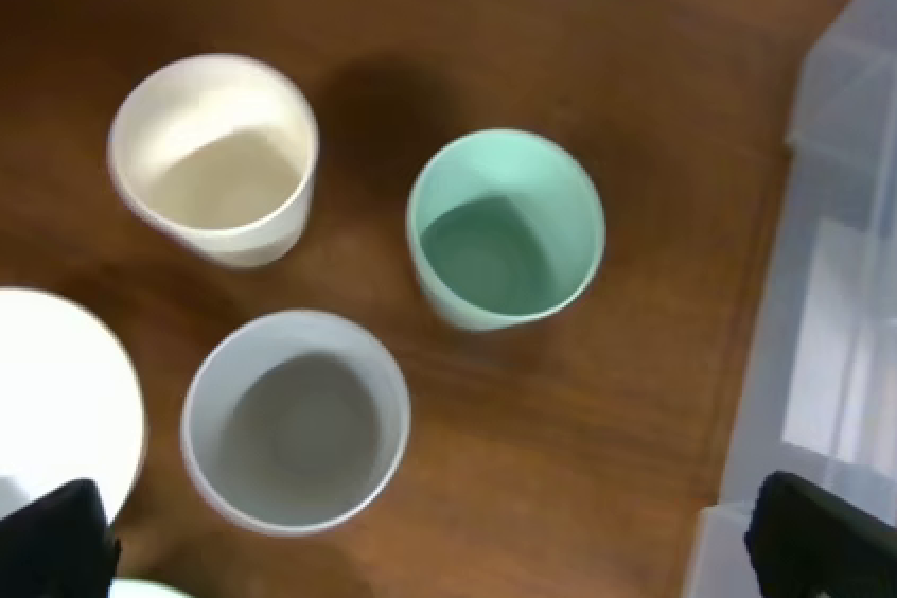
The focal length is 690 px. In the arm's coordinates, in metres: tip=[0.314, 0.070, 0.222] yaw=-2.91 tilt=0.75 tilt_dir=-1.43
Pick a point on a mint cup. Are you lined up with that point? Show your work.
Mint cup: pixel (505, 204)
Spot straight below the gripper: (393, 490)
Offset right in the image ≈ 0.049 m
Offset up in the image ≈ 0.133 m
Image right, in the arm's axes = (cos(yaw), sin(yaw)) = (cos(-2.91), sin(-2.91)) = (-0.973, -0.230)
Image up, in the arm's axes = (-sin(yaw), cos(yaw)) = (0.230, -0.973)
Move = offset right × image right + offset up × image up = 0.049 × (-0.973, -0.230) + 0.133 × (0.230, -0.973) = (-0.017, -0.141) m
Target = tip + move = (0.314, 0.070) + (-0.017, -0.141) = (0.297, -0.071) m
Distance to move = √((-0.017)² + (-0.141)²) = 0.142 m
Lined up (within 0.02 m)? 0.142 ≥ 0.02, so no
